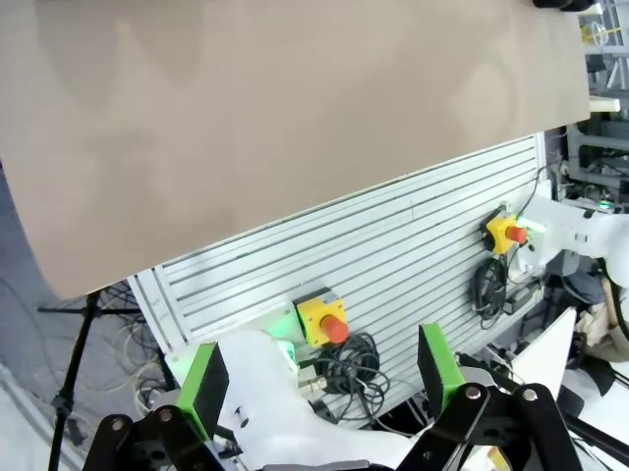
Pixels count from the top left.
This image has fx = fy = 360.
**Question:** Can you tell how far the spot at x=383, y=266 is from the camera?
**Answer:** It's 698 mm away.

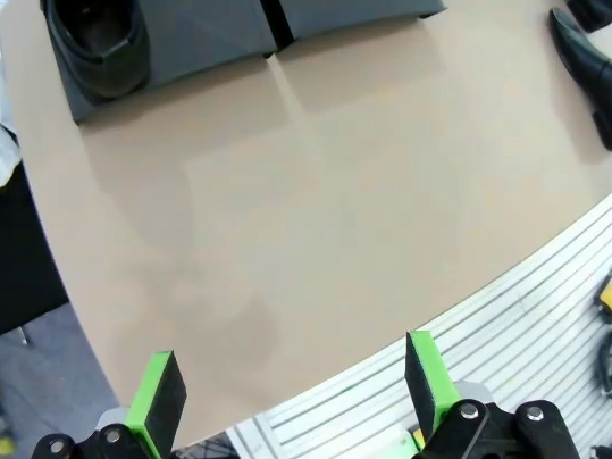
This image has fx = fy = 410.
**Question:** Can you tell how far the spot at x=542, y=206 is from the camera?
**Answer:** It's 525 mm away.

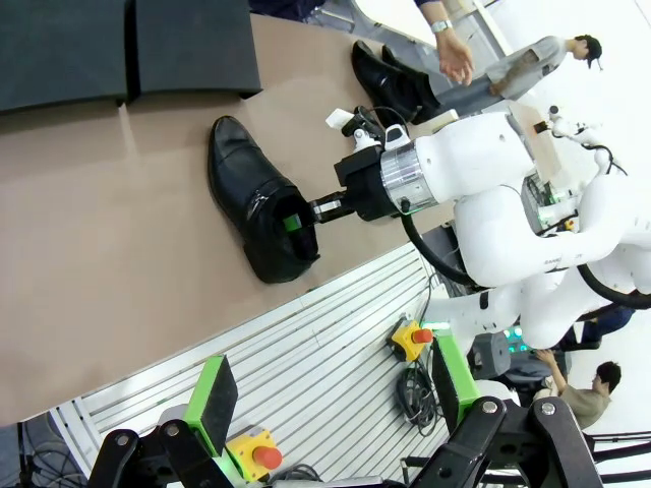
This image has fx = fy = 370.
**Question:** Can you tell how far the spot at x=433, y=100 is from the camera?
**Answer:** It's 950 mm away.

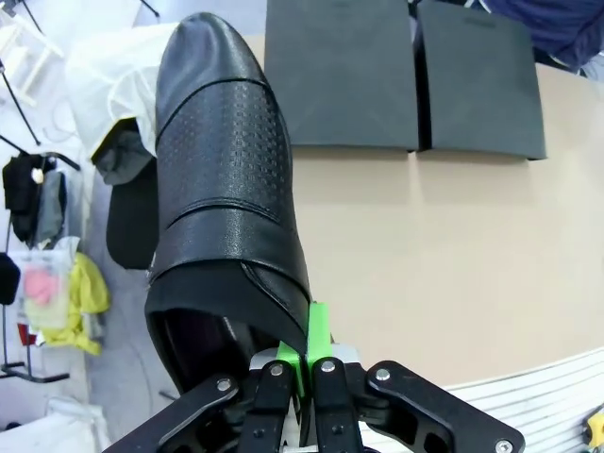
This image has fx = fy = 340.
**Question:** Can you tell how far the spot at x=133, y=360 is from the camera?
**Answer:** It's 1312 mm away.

